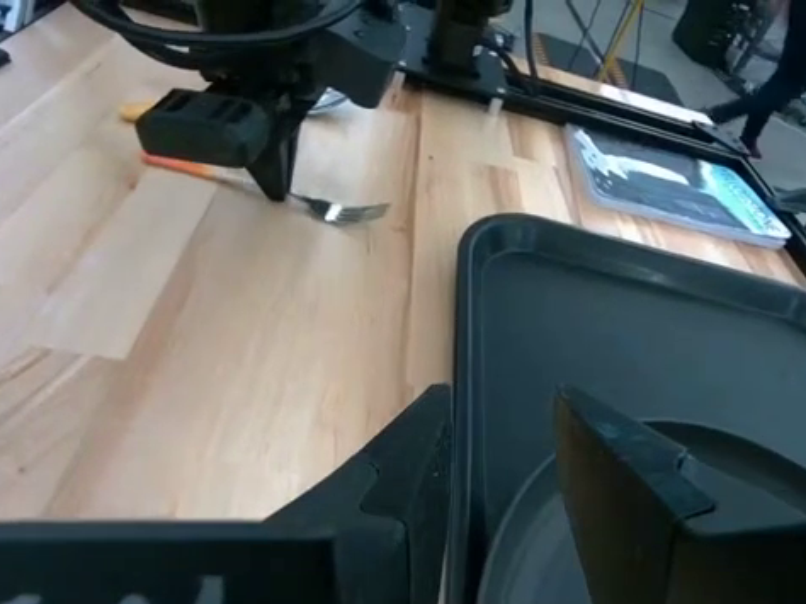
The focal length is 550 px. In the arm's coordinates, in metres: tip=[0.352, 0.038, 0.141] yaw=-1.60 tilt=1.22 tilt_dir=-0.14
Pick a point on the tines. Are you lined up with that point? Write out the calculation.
Tines: at (342, 208)
Spot straight below the gripper: below the picture
Gap right in the picture ≈ -0.056 m
Gap up in the picture ≈ 0.276 m
Picture right, in the arm's axes = (cos(yaw), sin(yaw)) = (cos(-1.60), sin(-1.60)) = (-0.029, -1.000)
Picture up, in the arm's axes = (-sin(yaw), cos(yaw)) = (1.000, -0.029)
Move = gap right × picture right + gap up × picture up = -0.056 × (-0.029, -1.000) + 0.276 × (1.000, -0.029) = (0.278, 0.048) m
Goal = tip + move = (0.352, 0.038) + (0.278, 0.048) = (0.630, 0.086) m
Distance to move = √(0.278² + 0.048²) = 0.282 m
Lined up (within 0.02 m)? 0.282 ≥ 0.02, so no
